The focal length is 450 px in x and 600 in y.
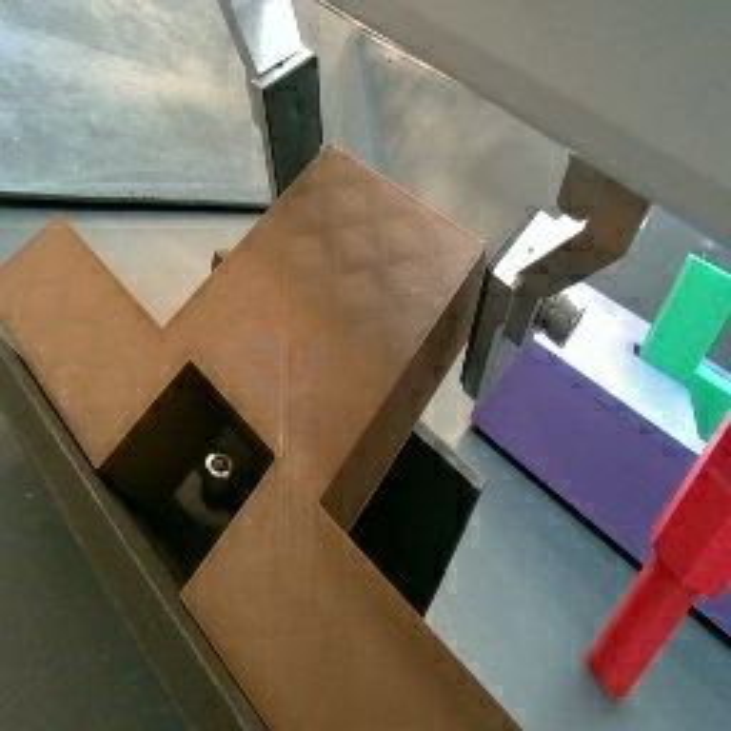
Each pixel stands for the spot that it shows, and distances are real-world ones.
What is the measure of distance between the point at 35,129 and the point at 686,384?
1.344 ft

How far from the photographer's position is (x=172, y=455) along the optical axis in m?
0.13

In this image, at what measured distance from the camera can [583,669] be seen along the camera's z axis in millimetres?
164

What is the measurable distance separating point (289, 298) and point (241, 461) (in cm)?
5.9

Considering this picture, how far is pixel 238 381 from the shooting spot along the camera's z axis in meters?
0.11

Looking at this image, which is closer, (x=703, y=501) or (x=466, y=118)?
(x=703, y=501)

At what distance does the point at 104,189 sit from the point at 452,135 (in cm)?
41.4

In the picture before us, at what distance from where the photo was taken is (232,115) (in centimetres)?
38.3

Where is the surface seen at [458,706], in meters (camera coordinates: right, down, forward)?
(0.018, 0.046, 0.080)

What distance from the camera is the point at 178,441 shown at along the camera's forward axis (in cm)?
12.7

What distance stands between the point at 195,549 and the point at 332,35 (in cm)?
55.2

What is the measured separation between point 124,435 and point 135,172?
0.24m

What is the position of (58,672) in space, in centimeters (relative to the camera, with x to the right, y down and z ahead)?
(-7.1, 5.5, 10.5)

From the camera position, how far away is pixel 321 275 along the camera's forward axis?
0.12 m

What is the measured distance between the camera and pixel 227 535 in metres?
0.10

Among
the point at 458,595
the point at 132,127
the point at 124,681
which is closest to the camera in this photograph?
the point at 124,681

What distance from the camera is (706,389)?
274 mm

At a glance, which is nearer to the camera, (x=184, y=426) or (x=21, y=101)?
(x=184, y=426)

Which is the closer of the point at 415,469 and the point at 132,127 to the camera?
the point at 415,469

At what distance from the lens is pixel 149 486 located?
0.12 meters

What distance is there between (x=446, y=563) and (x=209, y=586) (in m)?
0.07

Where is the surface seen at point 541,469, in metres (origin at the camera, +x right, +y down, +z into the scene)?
(0.099, 0.043, 0.240)

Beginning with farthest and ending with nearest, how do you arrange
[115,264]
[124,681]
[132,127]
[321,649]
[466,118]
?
1. [466,118]
2. [132,127]
3. [115,264]
4. [124,681]
5. [321,649]
